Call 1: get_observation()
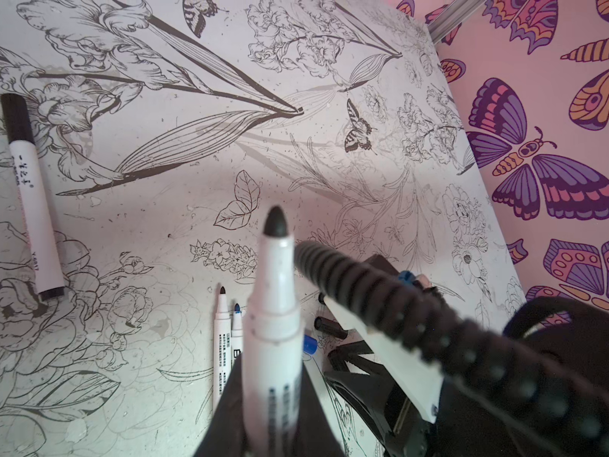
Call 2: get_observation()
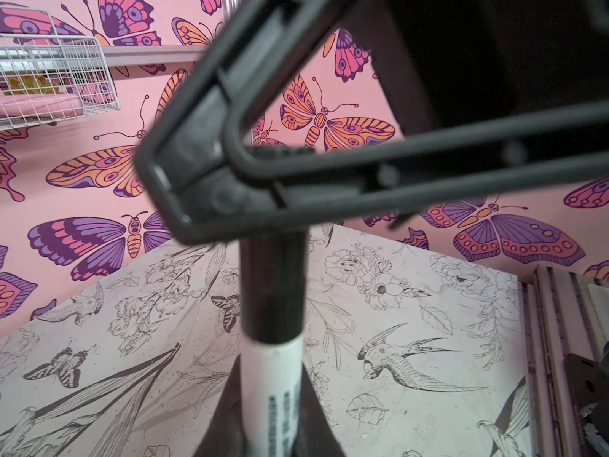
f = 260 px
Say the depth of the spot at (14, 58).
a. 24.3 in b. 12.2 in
b
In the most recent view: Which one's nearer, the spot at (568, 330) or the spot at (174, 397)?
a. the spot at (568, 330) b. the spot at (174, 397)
b
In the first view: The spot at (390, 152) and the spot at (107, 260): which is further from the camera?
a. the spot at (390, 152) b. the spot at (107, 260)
a
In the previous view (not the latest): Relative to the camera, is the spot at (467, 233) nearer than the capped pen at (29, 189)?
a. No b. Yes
a
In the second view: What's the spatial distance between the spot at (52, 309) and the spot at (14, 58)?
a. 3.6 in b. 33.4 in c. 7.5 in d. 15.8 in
d
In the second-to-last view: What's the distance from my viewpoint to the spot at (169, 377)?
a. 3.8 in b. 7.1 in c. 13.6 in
b
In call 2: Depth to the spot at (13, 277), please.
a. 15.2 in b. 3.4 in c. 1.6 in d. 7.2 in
a
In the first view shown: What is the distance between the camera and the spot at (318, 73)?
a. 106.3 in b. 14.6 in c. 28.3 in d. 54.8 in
b
